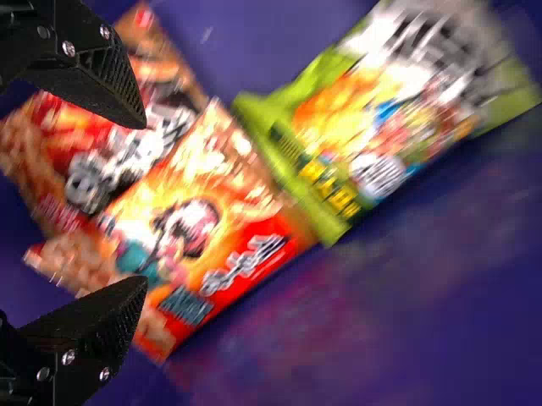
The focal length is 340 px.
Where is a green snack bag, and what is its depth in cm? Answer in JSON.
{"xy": [347, 114], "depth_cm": 31.1}
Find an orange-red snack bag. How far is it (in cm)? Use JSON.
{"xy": [206, 226], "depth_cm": 30.1}
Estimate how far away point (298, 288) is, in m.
0.296
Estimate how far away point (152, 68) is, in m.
0.312
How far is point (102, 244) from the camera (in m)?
0.287
